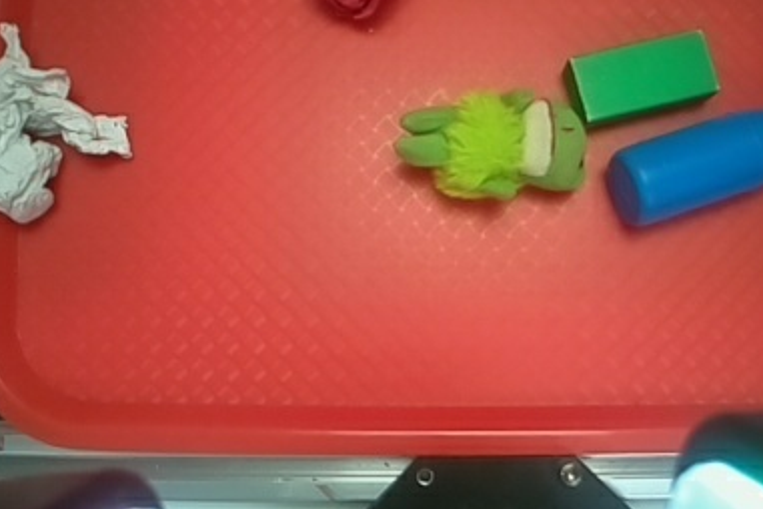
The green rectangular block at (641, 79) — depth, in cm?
It's about 27.3 cm away.
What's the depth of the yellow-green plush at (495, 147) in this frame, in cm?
Somewhere near 25.4 cm.
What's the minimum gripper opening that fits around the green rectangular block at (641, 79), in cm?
Approximately 3.0 cm.
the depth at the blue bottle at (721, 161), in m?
I'd say 0.262 m.
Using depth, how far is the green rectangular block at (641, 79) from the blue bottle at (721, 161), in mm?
approx 47 mm
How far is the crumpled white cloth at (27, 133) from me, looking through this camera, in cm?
Around 26.4 cm.
